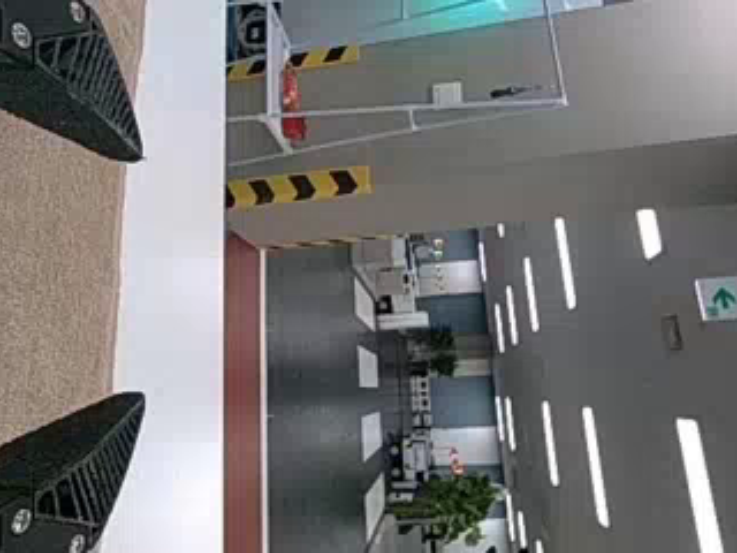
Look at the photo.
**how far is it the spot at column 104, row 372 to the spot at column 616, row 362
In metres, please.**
Somewhere around 5.362 m.

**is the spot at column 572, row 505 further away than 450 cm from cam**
Yes.

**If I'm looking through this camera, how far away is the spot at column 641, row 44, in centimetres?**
About 211.3 cm.

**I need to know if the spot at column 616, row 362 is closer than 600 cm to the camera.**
Yes.

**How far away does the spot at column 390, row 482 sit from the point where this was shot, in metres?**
It's about 8.722 m away.

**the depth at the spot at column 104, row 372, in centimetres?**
Maybe 30.8 cm.

